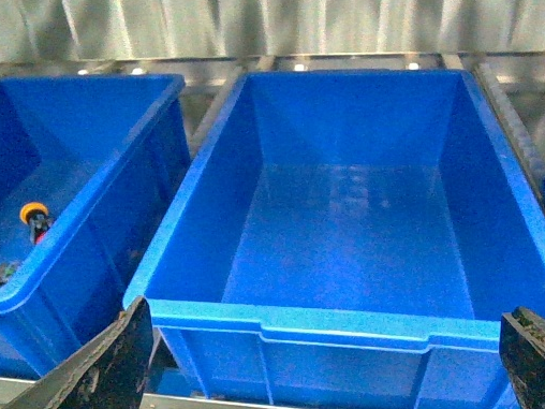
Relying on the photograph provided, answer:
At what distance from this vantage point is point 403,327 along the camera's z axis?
300 mm

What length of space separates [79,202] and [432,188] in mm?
533

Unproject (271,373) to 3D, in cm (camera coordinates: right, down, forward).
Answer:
(0.0, 15.6, 38.7)

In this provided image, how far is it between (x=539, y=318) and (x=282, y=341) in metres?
0.25

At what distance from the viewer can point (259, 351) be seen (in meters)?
0.36

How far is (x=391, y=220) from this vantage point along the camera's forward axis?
25.55 inches

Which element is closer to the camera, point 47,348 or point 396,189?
point 47,348

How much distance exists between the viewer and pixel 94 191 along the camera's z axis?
455 mm

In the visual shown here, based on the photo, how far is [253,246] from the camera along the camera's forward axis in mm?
629

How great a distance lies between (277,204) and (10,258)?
1.322ft

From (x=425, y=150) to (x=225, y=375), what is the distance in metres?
0.53

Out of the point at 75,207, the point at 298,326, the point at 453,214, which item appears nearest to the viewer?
the point at 298,326

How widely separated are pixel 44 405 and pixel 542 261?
37.7 cm

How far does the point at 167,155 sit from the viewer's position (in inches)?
25.23

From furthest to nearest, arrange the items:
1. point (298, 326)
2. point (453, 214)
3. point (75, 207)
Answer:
1. point (453, 214)
2. point (75, 207)
3. point (298, 326)

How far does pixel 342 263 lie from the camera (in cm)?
58.9

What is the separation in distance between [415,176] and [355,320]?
0.49 metres

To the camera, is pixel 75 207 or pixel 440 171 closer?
pixel 75 207

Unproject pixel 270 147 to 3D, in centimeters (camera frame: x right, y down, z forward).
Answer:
(-0.2, -10.3, 79.0)

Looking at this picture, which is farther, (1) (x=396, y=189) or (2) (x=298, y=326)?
(1) (x=396, y=189)

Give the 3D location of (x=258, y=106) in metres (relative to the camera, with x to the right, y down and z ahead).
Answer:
(-0.024, -0.169, 0.754)

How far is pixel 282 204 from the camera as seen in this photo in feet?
2.32

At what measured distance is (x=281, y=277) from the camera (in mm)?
576
